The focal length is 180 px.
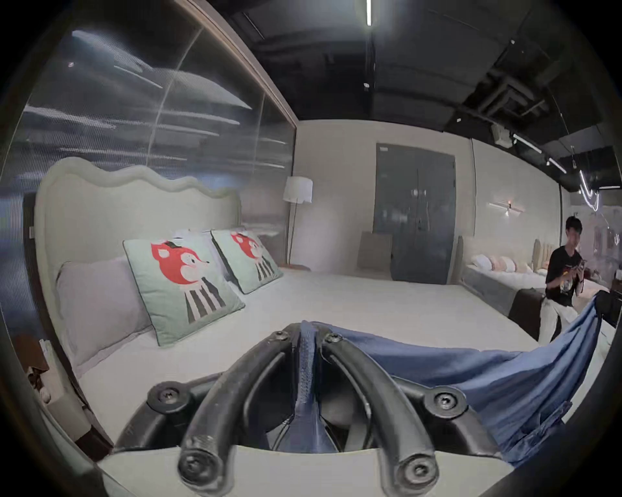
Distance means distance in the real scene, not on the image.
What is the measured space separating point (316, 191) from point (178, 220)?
2.31m

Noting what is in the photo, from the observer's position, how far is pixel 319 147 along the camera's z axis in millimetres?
2820

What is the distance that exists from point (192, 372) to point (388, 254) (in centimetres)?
199.0

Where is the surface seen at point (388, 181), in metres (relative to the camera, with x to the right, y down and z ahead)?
(1.220, -1.064, 2.644)

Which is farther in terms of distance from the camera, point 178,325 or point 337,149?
point 337,149

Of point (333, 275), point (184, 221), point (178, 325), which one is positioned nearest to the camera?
point (178, 325)

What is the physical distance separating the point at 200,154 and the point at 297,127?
2.41 meters

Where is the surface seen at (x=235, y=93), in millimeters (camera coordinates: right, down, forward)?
(-717, -1468, 1239)

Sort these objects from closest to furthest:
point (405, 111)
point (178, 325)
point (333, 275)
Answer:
point (178, 325)
point (333, 275)
point (405, 111)

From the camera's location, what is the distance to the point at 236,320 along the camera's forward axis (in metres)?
0.64

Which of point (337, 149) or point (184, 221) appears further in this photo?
point (337, 149)

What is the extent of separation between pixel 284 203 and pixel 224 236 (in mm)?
1870

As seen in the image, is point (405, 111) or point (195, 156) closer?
point (195, 156)

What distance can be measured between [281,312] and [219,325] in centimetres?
27.0

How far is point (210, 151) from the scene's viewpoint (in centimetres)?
114.4

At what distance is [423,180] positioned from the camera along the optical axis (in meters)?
2.50

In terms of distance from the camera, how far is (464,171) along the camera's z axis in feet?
7.48

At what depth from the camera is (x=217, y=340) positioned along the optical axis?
49.8 cm

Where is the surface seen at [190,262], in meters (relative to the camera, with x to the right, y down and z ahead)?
(-0.466, 0.055, 0.614)

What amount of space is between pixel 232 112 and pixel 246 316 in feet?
5.56

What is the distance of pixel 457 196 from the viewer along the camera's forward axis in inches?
93.58

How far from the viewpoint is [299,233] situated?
3044 millimetres

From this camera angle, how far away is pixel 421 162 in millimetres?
2466
